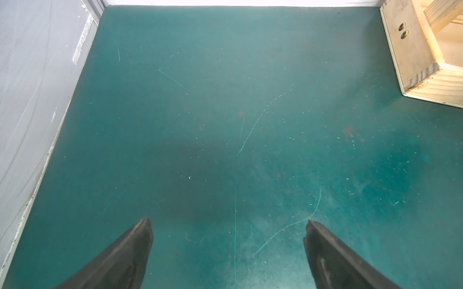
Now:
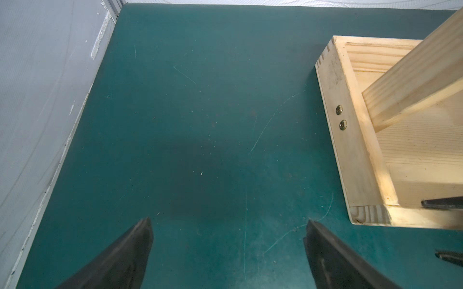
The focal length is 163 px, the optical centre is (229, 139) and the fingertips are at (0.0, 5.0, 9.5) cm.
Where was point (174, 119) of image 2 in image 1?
[160, 123]
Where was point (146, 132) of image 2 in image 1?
[132, 138]
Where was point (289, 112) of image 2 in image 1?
[276, 112]
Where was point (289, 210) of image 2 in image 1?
[278, 210]
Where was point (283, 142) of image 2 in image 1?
[271, 142]
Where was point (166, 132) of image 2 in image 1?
[153, 137]
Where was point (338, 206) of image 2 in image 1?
[325, 202]
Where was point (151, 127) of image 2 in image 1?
[136, 132]
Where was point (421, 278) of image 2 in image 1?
[405, 268]
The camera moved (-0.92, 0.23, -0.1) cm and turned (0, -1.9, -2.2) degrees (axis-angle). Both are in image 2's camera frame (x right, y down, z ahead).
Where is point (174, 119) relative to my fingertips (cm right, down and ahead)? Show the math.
In image 1: (160, 123)
Lens distortion: small
Without the rotation = (160, 123) rotated by (0, 1.9, 2.2) degrees = (167, 121)
Parallax in x = 167 - 174 = -7 px, too small to triangulate
Depth ≈ 23.5 cm
Right of the camera ≈ -7.9 cm
Down from the camera ≈ -2.7 cm
Offset = (right, down, depth) - fingertips = (-7.9, -2.7, 23.5) - (0.0, 5.0, 9.5) = (-7.9, -7.7, 14.0) cm
Would the fingertips close on that exact spot? no
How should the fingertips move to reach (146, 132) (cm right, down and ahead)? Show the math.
In image 1: (132, 138)
Lens distortion: small
Without the rotation = (132, 138) rotated by (0, 1.9, 2.2) degrees = (139, 134)
Parallax in x = 139 - 146 = -7 px, too small to triangulate
Depth ≈ 22.7 cm
Right of the camera = (x - centre x) * depth / focal length = (146 - 229) * 22.7 / 163 = -11.6 cm
Down from the camera = (y - centre y) * depth / focal length = (132 - 139) * 22.7 / 163 = -1.0 cm
Offset = (right, down, depth) - fingertips = (-11.6, -1.0, 22.7) - (0.0, 5.0, 9.5) = (-11.6, -6.0, 13.2) cm
Would the fingertips close on that exact spot? no
